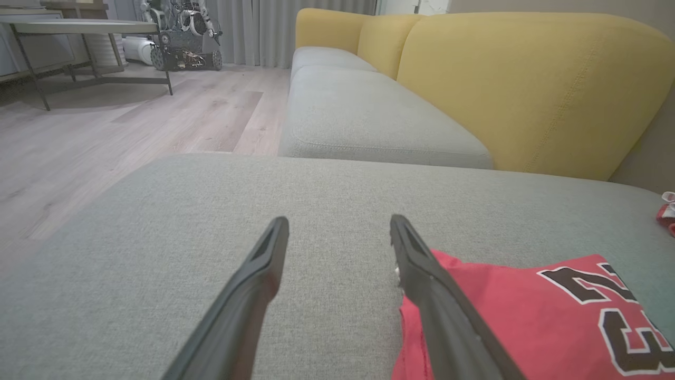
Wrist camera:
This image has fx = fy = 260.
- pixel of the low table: (78, 31)
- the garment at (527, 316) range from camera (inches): 7
